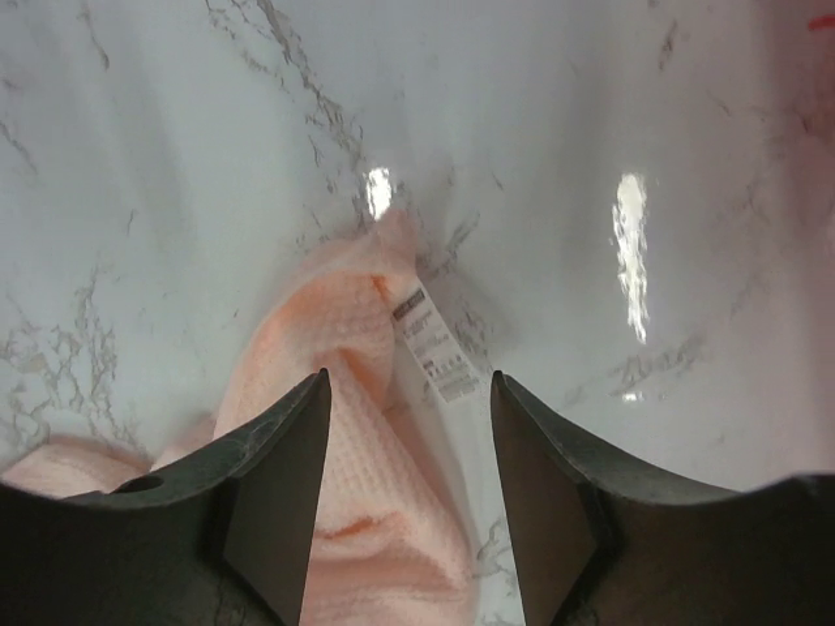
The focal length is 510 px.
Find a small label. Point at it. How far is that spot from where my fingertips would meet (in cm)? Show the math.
Where the fingertips would meet: pixel (408, 385), depth: about 14.9 cm
Small label: pixel (448, 368), depth: about 19.1 cm
Ahead = object depth - fingertip depth = 19.1 - 14.9 = 4.2 cm
Right of the fingertips: about 1.4 cm
Down from the fingertips: about 0.0 cm
Straight-line distance = sqrt(ahead^2 + right^2 + down^2) = sqrt(4.2^2 + 1.4^2 + 0.0^2) = 4.4 cm
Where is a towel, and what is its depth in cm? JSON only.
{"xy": [389, 553], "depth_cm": 24.2}
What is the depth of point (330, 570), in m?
0.240
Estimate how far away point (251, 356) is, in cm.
19.9
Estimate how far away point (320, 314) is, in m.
0.182
